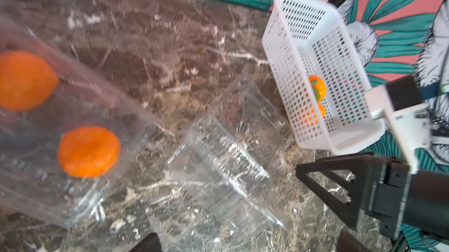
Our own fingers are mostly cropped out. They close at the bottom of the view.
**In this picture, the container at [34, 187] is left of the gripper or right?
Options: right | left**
left

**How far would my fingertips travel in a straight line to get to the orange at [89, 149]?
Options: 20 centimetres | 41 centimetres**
20 centimetres

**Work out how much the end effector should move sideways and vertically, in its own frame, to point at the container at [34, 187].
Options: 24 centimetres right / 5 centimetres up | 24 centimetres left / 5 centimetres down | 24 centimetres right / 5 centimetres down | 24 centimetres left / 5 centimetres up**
24 centimetres left / 5 centimetres down

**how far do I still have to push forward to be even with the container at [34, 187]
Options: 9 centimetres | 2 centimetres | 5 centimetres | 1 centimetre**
9 centimetres

